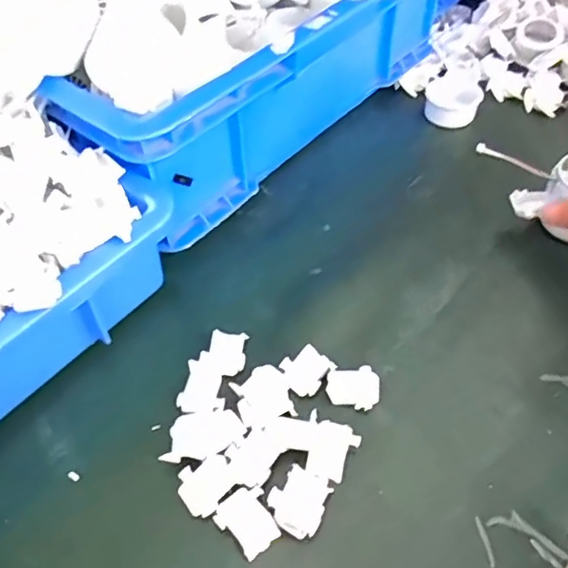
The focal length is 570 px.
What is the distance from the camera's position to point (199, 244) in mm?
470

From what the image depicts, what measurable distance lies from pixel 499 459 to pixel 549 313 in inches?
4.98

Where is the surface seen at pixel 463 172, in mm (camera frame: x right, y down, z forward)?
(164, -102, 517)

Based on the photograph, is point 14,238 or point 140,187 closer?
point 14,238

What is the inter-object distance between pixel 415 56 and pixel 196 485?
19.59 inches

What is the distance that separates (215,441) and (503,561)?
172 millimetres

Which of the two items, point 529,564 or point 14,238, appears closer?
point 529,564

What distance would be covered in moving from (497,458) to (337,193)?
10.24 inches

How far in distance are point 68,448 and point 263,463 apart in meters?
0.125

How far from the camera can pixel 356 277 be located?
1.424ft

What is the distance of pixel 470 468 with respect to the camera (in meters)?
0.335

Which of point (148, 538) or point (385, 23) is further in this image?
point (385, 23)

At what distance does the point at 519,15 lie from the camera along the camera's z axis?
2.075 feet

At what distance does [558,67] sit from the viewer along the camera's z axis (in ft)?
1.920

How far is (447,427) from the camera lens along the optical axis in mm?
351

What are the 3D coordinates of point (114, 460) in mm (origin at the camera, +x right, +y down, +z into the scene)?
(-104, 108, 347)

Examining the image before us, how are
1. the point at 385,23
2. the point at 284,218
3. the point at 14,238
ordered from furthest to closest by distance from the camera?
the point at 385,23, the point at 284,218, the point at 14,238

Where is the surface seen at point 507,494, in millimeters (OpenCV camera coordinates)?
(127, 120, 325)

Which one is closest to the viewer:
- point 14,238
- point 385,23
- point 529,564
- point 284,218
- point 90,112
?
point 529,564

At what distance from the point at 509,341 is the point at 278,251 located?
0.188m

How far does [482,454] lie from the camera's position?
1.117ft

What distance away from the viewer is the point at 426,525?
317 mm

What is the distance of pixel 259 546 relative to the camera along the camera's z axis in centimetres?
31.1
